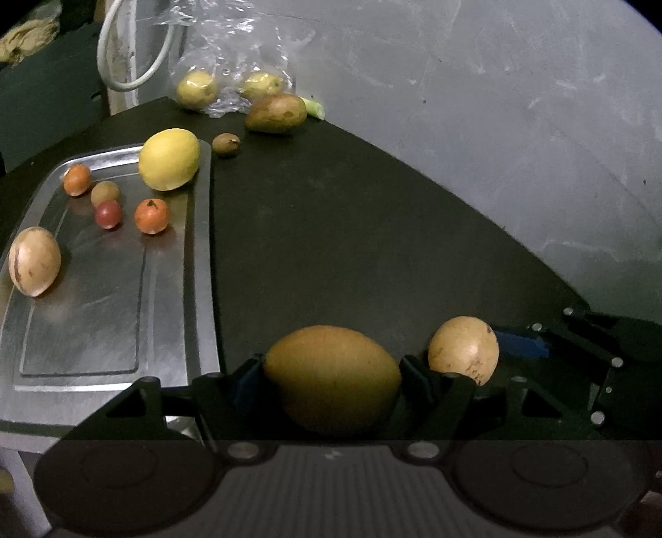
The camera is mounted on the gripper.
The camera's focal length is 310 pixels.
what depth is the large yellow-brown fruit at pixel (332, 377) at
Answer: 0.128m
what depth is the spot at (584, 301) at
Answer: 0.301m
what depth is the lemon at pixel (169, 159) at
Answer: 0.213m
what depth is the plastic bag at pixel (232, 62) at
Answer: 0.311m
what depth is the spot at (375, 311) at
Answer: 0.218m
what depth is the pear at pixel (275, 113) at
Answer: 0.306m
